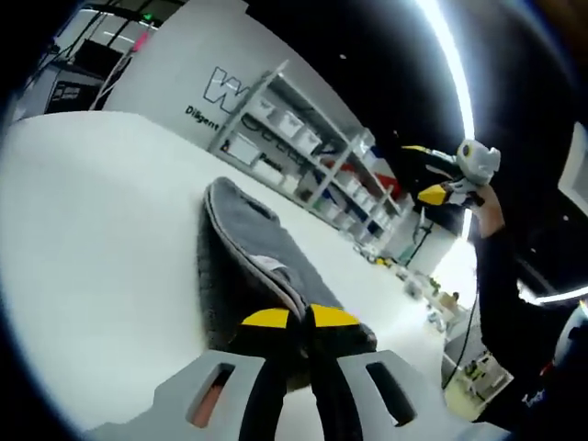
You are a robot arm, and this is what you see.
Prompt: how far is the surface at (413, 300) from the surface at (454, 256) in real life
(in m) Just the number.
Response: 5.08

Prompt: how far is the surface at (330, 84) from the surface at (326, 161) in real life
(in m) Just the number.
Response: 1.43

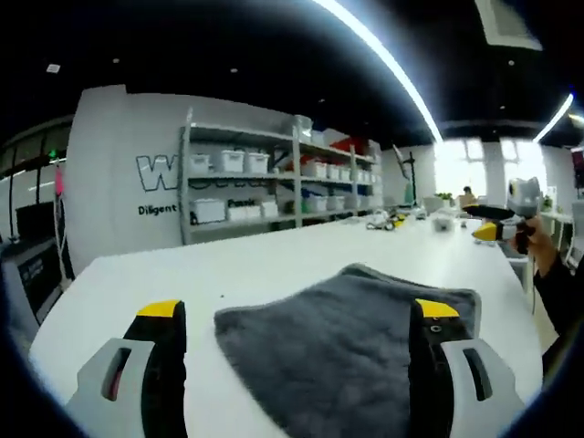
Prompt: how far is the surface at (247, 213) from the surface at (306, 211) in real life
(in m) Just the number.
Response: 1.15

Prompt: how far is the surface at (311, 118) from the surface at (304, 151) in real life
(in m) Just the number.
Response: 1.03

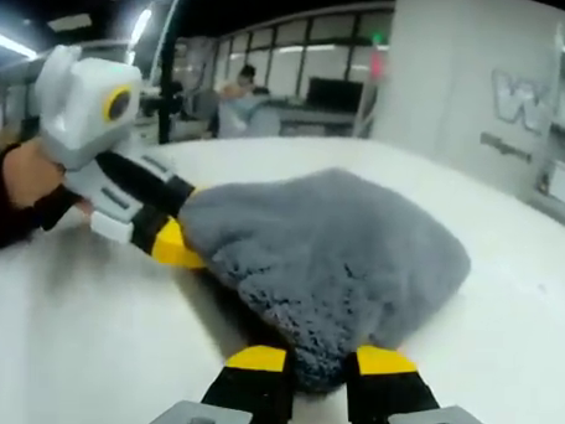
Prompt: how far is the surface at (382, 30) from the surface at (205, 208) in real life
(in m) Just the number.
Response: 4.06

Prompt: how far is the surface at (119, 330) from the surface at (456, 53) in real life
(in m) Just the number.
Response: 2.99

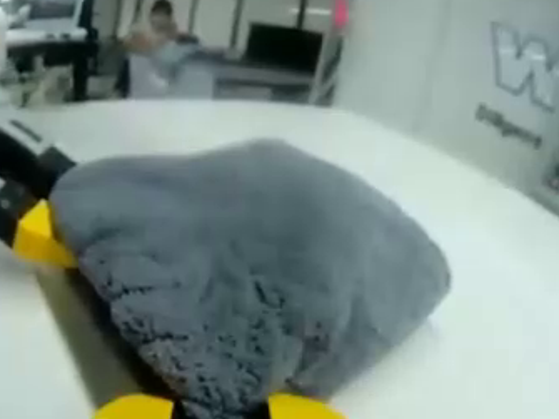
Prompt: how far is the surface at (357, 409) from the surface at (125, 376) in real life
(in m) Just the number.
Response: 0.11

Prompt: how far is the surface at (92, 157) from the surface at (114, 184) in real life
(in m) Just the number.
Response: 0.20

